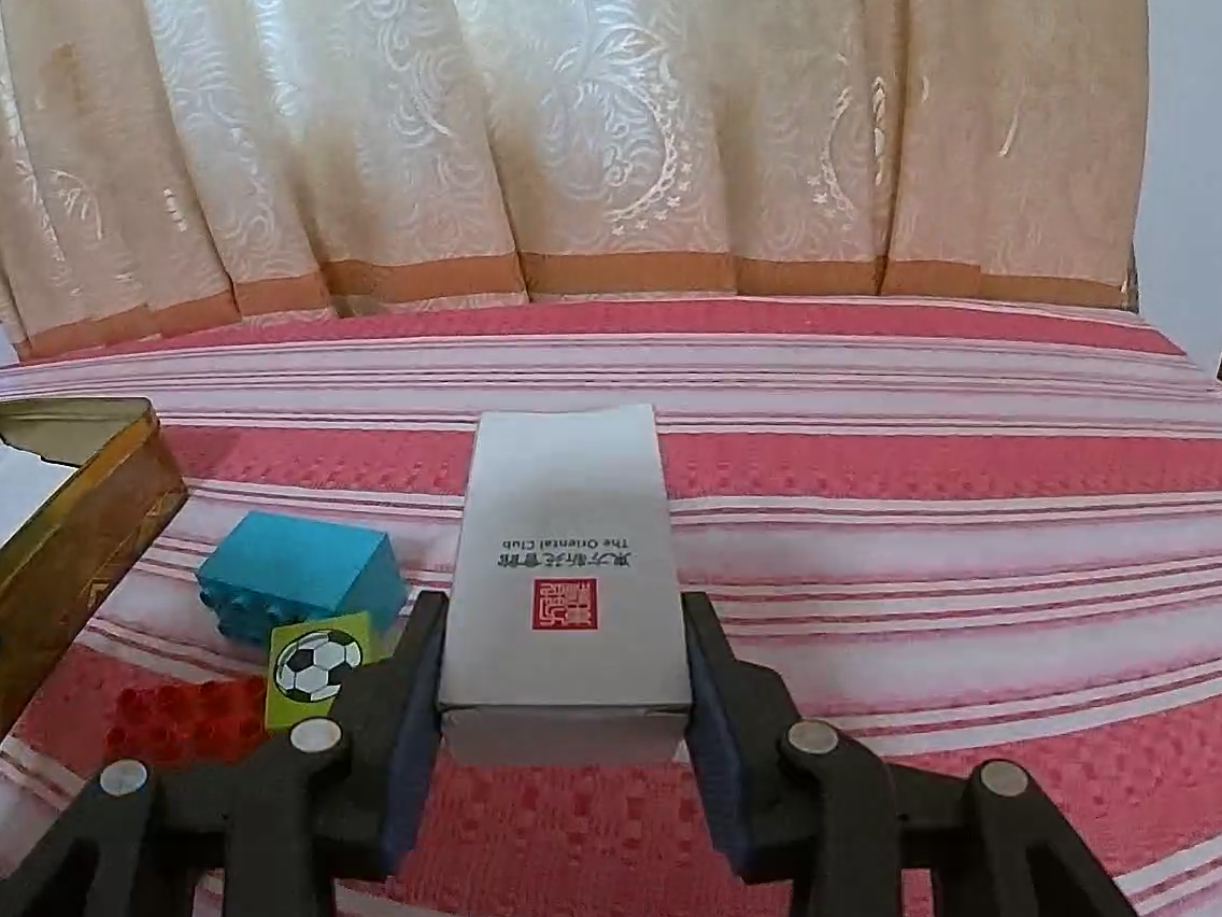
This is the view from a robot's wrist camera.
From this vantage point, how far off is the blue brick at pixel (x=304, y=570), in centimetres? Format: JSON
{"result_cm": 20.1}
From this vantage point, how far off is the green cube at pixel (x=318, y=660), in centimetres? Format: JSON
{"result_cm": 16.7}
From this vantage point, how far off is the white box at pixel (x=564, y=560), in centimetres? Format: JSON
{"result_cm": 11.8}
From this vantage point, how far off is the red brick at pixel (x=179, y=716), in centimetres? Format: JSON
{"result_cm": 15.7}
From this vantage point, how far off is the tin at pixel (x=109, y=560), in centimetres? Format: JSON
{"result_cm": 23.8}
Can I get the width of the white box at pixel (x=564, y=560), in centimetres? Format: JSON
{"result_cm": 4.0}
